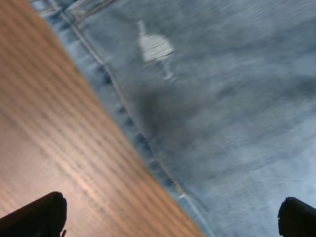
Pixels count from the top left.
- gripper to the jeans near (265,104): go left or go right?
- Right!
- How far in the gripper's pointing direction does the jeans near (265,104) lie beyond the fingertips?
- It's 0.084 m.
